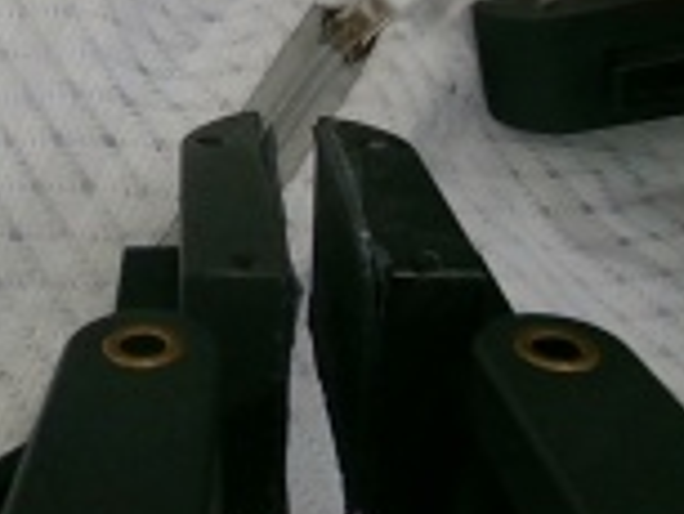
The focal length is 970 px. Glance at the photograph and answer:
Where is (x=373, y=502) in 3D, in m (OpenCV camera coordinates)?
(0.002, 0.020, 0.084)

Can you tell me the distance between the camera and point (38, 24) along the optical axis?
134 millimetres

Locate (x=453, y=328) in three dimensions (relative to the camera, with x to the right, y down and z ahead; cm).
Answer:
(0.8, 0.5, 7.9)

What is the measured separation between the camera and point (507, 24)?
0.147m

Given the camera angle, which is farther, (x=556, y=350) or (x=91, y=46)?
(x=91, y=46)

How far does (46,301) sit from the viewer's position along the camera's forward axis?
0.124 m

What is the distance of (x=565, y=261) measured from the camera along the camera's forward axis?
0.160 metres

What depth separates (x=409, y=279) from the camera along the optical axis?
77mm

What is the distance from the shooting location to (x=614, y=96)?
148 mm

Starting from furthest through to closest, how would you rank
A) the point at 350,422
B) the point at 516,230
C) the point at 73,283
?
the point at 516,230, the point at 73,283, the point at 350,422

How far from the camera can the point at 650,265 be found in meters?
0.165

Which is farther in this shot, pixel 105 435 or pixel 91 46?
pixel 91 46

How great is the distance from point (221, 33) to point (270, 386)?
0.284 feet

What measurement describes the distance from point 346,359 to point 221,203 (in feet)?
0.058

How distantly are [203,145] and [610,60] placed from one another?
0.238 ft

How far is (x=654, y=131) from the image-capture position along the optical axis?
169mm

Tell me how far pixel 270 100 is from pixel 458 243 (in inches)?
2.68

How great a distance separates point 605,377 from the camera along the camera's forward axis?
0.072 meters

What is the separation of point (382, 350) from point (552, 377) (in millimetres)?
14

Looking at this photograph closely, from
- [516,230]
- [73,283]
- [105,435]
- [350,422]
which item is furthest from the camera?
[516,230]

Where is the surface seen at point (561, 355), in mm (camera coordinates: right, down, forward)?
(16, 7, 77)

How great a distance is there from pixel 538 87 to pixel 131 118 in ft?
0.201
